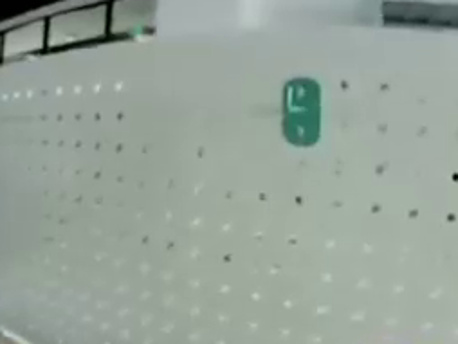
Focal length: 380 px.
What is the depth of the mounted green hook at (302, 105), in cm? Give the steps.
Physical size ≈ 4.6 cm
Opposite edges: (302, 76), (302, 146)
Apparent size = 146 - 76 = 70 px
Depth = focal length × physical size / apparent size = 380 × 4.6 / 70 = 25.0 cm
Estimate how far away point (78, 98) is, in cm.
33.7
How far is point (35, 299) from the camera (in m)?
0.42
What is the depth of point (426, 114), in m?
0.20
